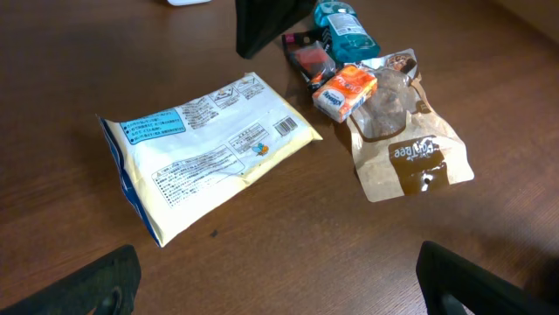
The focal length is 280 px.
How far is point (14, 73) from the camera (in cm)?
33.4
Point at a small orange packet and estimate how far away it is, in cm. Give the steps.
Pixel: (350, 87)
Edge pixels: (323, 112), (366, 72)
Size in pixels = √((366 − 323)² + (112 − 72)²) = 59 px
Actual size ≈ 8.0 cm
Depth = focal length × actual size / size in pixels = 280 × 8.0 / 59 = 38.0 cm
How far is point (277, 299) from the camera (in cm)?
25.9
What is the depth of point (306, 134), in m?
0.330
